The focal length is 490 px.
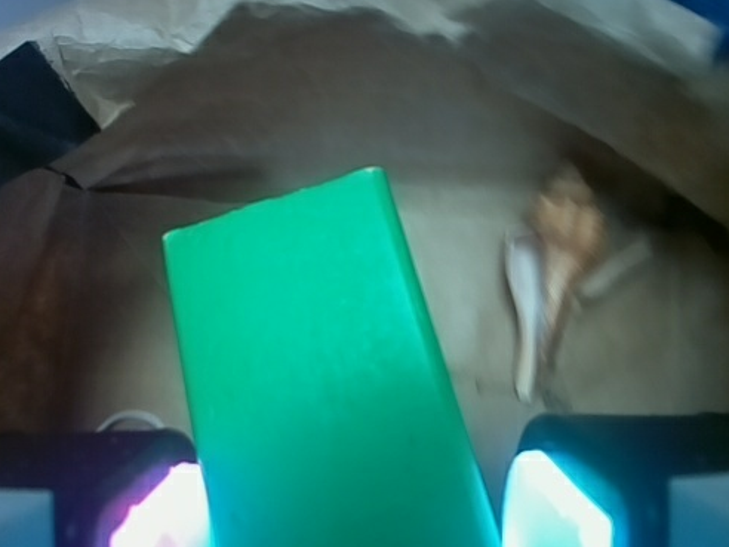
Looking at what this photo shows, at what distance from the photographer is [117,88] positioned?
0.101 metres

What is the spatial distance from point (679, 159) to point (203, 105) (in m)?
0.149

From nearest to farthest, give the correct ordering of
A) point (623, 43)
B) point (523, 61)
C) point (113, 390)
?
1. point (623, 43)
2. point (523, 61)
3. point (113, 390)

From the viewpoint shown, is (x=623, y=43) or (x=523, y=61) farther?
(x=523, y=61)

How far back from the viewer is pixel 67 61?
94 millimetres

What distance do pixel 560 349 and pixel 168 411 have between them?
0.152m

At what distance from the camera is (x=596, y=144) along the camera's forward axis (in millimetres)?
176

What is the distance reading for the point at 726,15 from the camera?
0.095 m

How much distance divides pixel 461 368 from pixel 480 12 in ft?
0.398

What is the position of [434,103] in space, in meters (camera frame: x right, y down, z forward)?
(0.025, -0.060, 0.175)

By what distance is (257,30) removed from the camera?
0.111 metres

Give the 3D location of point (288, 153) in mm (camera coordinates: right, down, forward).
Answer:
(-30, -48, 195)

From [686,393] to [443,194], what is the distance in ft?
0.392

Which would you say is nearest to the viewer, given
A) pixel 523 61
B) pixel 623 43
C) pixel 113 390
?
pixel 623 43

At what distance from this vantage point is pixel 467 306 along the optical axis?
0.193 meters

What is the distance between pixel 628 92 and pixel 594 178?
0.067m

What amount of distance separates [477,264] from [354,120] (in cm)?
7.3

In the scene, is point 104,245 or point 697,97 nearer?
point 697,97

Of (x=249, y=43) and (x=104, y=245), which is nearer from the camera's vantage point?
(x=249, y=43)

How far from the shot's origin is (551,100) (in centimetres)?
15.0

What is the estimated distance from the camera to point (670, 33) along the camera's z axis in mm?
102

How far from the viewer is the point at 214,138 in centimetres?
18.9

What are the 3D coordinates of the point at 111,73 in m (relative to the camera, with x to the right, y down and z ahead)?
(-0.053, -0.042, 0.099)
